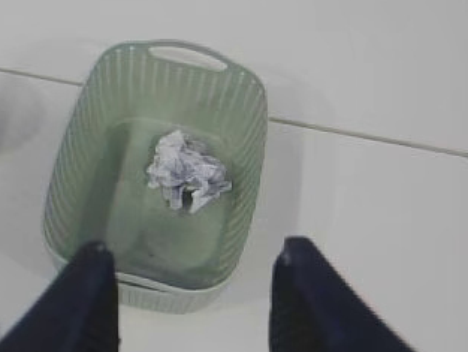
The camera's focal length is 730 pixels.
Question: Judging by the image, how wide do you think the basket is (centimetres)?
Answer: 15.9 cm

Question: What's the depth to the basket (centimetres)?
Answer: 59.3 cm

